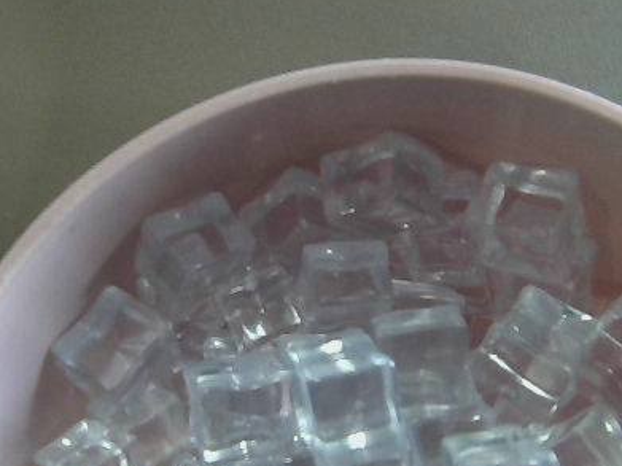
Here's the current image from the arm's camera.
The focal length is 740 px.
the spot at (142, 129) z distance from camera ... 0.238 meters
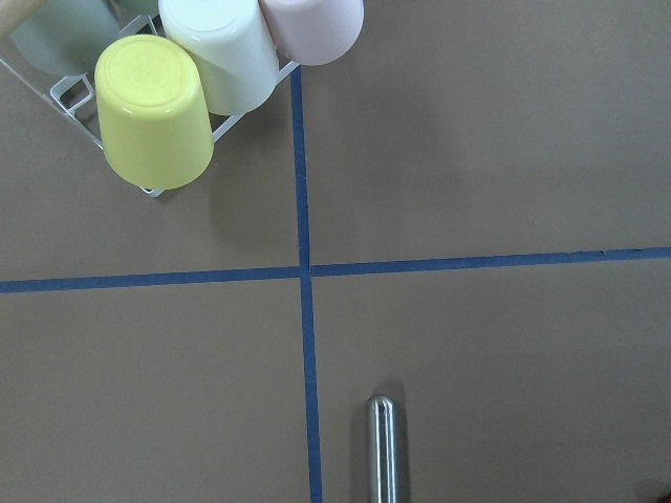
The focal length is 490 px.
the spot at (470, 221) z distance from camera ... 0.433 meters
